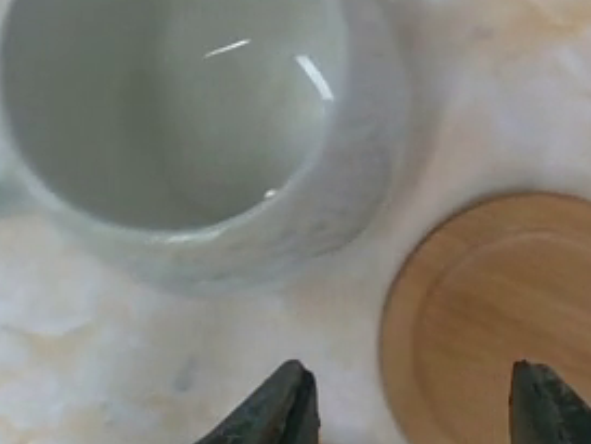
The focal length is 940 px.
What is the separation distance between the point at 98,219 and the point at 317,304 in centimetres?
9.3

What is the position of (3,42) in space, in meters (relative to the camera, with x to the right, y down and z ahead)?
(-0.060, -0.037, 0.208)

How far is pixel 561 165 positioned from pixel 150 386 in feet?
0.45

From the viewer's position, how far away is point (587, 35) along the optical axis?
27.3 cm

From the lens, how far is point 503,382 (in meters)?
0.26

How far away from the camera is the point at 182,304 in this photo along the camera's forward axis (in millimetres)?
284

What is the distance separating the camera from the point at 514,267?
26.6cm

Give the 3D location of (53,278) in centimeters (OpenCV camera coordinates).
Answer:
(-7.0, 1.7, 29.2)

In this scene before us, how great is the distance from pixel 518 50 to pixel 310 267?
0.09m

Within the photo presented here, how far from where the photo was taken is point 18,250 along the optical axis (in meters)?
0.29

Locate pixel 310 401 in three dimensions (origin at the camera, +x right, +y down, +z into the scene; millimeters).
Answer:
(3, 25, 132)

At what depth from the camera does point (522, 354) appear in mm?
264

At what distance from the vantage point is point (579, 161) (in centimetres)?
27.0

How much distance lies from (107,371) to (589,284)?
0.471ft

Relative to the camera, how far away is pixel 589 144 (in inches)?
10.62

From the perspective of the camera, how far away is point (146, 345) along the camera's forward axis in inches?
11.20
